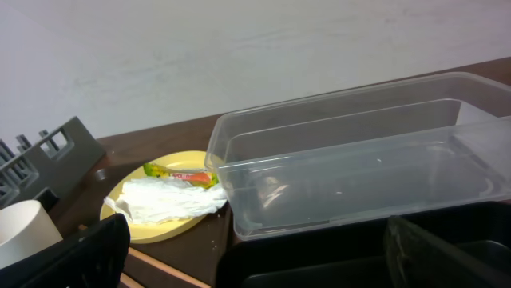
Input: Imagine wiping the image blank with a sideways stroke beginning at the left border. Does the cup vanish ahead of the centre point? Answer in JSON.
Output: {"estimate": "yes"}
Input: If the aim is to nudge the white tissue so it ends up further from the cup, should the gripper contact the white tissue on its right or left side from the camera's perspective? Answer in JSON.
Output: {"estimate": "left"}
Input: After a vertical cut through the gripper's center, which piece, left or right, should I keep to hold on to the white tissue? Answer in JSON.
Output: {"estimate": "left"}
